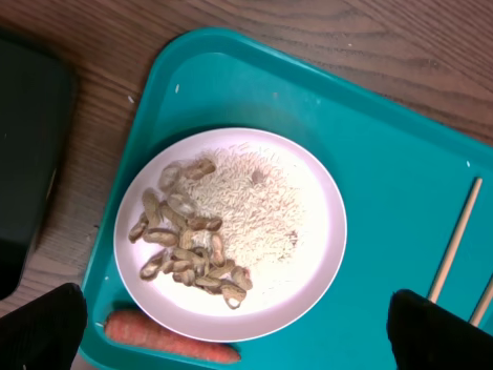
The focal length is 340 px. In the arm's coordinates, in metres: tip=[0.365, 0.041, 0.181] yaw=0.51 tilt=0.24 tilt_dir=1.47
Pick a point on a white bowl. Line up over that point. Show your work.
White bowl: at (193, 312)
Where the gripper would land: (205, 165)
Error right in the picture ≈ -0.012 m
Error up in the picture ≈ -0.132 m
Picture right, in the arm's axes = (cos(yaw), sin(yaw)) = (cos(0.51), sin(0.51)) = (0.873, 0.488)
Picture up, in the arm's axes = (-sin(yaw), cos(yaw)) = (-0.488, 0.873)
Move = error right × picture right + error up × picture up = -0.012 × (0.873, 0.488) + (-0.132) × (-0.488, 0.873) = (0.054, -0.121) m
Target = tip + move = (0.365, 0.041) + (0.054, -0.121) = (0.419, -0.080) m
Distance to move = √(0.054² + (-0.121)²) = 0.133 m
Already lined up (within 0.02 m)? 0.133 ≥ 0.02, so no
